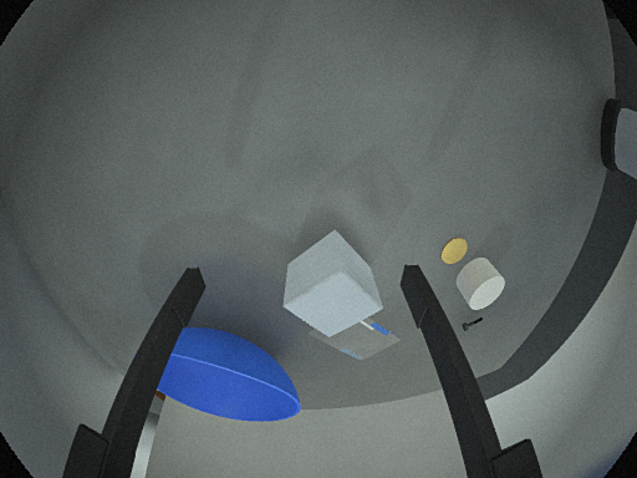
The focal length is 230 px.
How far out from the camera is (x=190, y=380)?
8.74 inches

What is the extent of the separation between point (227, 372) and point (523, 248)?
36.3 cm

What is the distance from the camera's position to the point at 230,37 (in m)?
0.085

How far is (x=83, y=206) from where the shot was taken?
0.128 metres

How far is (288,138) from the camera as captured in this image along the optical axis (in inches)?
4.64

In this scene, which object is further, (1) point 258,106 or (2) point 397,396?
(2) point 397,396

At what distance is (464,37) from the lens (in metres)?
0.081

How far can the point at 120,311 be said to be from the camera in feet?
0.650

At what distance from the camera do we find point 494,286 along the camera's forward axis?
5.89 inches

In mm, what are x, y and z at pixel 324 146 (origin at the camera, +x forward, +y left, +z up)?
(121, -3, 51)

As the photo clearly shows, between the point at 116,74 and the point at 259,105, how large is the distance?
111mm

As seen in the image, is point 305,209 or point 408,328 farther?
point 408,328

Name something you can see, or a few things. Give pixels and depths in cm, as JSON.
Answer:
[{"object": "cap", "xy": [479, 283], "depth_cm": 14.9}, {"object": "card", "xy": [360, 339], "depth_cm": 21.3}, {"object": "bowl", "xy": [225, 385], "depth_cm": 24.0}, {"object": "cube", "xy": [331, 286], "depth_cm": 11.8}, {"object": "coin", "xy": [454, 250], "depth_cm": 15.8}]

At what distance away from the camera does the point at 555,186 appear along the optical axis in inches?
5.08

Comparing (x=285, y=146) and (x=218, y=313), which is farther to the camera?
(x=218, y=313)

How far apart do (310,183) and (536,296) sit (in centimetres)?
33.4

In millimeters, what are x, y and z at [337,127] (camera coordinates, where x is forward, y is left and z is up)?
(115, -10, 60)

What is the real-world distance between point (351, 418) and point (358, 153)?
587 millimetres
